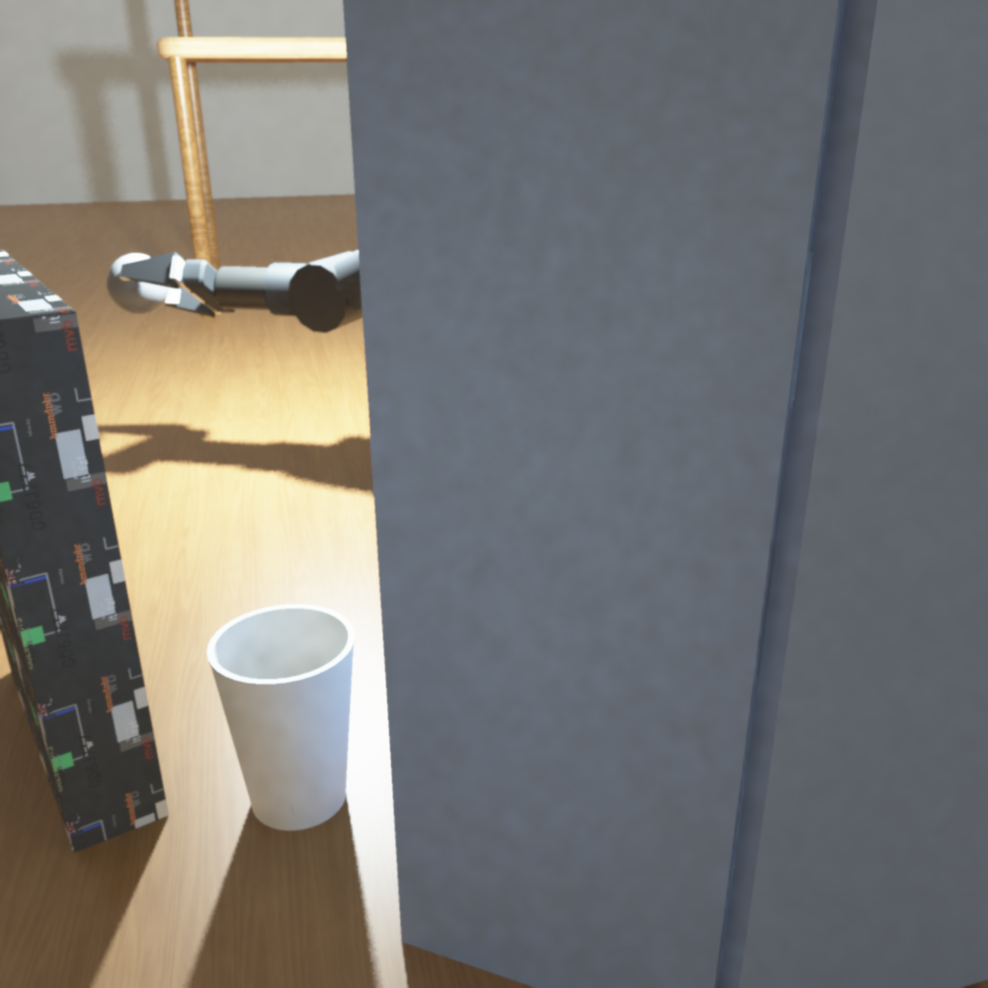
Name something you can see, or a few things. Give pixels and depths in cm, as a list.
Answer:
- ball (134, 290): 100.5 cm

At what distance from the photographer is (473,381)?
336 millimetres

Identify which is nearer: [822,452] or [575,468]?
[822,452]

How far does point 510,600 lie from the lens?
1.199ft

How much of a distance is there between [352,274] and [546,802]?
0.651 meters

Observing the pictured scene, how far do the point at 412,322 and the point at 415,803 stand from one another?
0.728ft

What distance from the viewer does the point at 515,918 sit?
0.431m

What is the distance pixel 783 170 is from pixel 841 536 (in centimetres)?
11.9

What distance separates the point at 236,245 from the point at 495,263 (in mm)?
2338

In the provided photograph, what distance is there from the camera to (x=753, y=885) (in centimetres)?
36.8

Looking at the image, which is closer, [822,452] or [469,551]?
[822,452]

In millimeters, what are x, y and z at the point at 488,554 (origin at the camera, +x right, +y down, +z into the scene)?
(-2, 23, 361)

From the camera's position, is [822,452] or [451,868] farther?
[451,868]

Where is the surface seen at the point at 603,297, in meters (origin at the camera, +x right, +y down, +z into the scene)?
(0.036, -0.064, 0.306)

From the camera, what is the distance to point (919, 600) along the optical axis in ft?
1.095

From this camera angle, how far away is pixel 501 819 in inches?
16.19

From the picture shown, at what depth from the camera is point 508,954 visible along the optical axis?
1.452ft

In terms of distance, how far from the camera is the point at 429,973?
451mm
